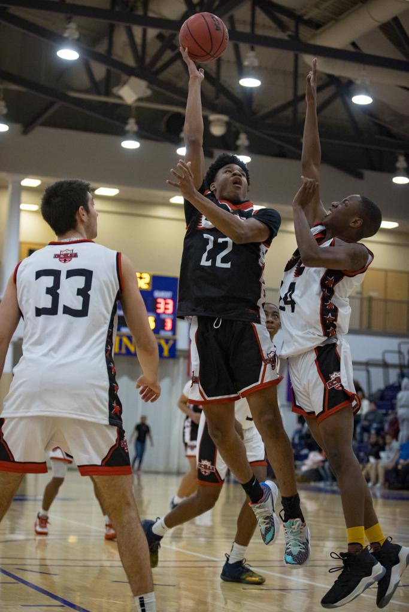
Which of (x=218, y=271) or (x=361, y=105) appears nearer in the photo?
(x=218, y=271)

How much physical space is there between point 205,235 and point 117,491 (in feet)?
6.26

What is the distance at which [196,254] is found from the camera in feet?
15.8

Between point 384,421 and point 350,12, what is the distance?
33.9 ft

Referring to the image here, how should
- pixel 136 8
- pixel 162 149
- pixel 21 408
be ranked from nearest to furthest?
pixel 21 408 → pixel 136 8 → pixel 162 149

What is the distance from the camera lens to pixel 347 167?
24.7 m

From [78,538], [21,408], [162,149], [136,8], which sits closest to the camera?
[21,408]

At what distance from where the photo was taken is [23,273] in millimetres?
3771

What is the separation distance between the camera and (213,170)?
5316 millimetres

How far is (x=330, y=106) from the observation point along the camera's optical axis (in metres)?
25.2

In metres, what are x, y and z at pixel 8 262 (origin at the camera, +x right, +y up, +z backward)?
(-5.43, 1.22, -22.14)

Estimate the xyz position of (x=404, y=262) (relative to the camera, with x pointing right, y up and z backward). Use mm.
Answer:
(7178, 1558, -28766)

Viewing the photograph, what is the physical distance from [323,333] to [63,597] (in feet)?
7.05

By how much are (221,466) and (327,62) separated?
12.9 metres

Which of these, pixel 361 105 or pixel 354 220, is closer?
pixel 354 220

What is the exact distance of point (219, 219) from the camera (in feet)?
14.7

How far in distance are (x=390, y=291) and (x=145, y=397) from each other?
25.6m

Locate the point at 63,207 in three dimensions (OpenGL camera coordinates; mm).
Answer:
(-679, 478, -3867)

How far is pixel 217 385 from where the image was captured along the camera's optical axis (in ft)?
15.6

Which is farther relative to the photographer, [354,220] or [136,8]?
[136,8]

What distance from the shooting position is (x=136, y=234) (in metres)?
26.1

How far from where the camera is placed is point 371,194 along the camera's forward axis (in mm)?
24984

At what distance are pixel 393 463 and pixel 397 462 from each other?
0.20 metres
